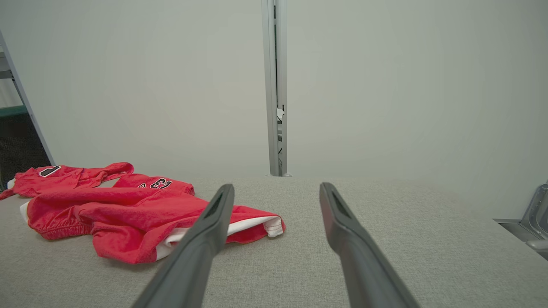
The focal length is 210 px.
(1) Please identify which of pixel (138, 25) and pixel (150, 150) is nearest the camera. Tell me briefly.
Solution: Pixel (138, 25) is in front.
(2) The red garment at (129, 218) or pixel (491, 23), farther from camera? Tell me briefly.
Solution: Pixel (491, 23) lies farther out.
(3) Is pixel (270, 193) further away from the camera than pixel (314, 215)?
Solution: yes
